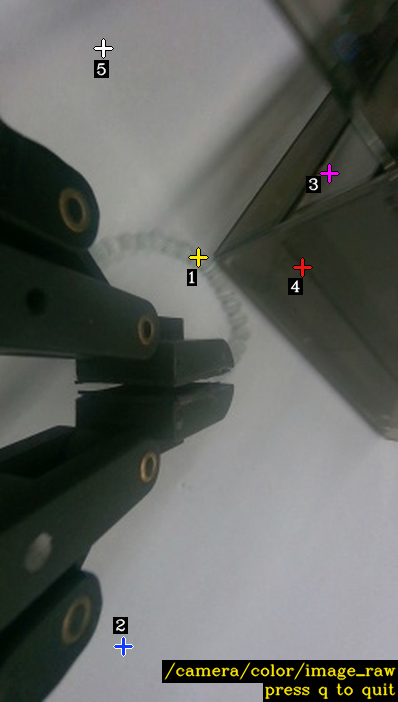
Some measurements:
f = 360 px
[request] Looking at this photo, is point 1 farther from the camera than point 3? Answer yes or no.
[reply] yes
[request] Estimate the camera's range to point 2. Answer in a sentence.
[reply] The range from the camera to point 2 is 11.5 cm.
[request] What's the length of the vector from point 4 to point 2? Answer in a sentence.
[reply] In the real scene, point 4 and point 2 are separated by 13.5 cm, point to point.
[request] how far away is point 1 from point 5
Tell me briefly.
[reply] Straight-line distance, point 5 to point 1: 7.6 cm.
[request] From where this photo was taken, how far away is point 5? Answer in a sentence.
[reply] Looking through the camera, point 5 is about 12.1 cm away.
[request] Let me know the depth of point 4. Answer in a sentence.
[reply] Relative to the camera, point 4 sits at a depth of 11.7 cm.
